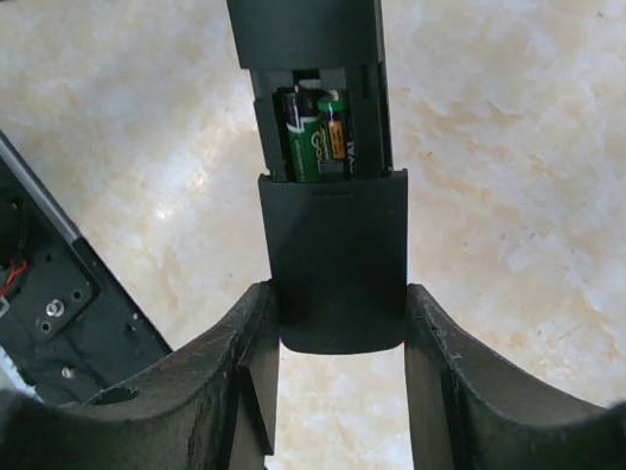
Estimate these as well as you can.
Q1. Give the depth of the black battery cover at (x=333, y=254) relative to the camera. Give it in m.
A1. 0.134 metres

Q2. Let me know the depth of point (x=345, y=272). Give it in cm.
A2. 13.6 centimetres

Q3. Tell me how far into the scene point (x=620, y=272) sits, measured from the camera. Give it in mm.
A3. 326 millimetres

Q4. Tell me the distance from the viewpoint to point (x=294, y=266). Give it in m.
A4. 0.136 metres

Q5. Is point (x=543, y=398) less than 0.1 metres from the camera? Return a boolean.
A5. True

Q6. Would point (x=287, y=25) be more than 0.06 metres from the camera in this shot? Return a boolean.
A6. True

